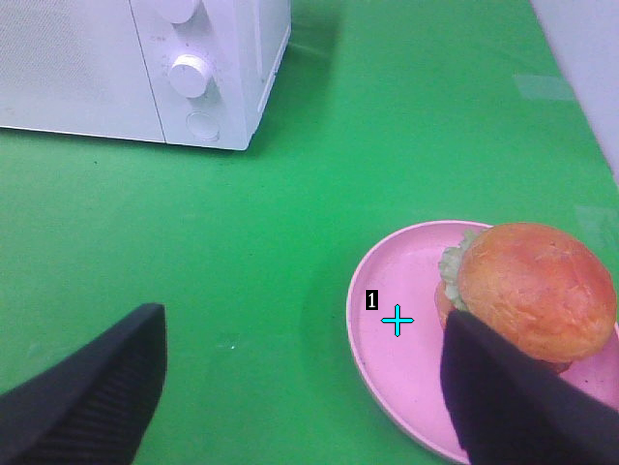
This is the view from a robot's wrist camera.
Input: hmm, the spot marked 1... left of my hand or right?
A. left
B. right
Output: B.
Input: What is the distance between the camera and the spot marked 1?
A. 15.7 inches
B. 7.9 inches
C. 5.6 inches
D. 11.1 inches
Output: A.
